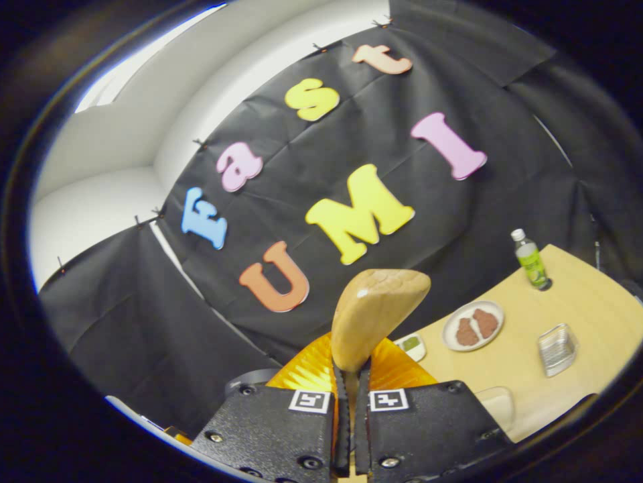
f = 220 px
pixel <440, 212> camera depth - 68 cm
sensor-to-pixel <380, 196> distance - 76 cm
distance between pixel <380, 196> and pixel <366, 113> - 39 cm
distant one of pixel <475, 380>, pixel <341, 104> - Pixel <341, 104>
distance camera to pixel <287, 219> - 88 cm
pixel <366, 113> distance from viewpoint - 70 cm
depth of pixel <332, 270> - 86 cm
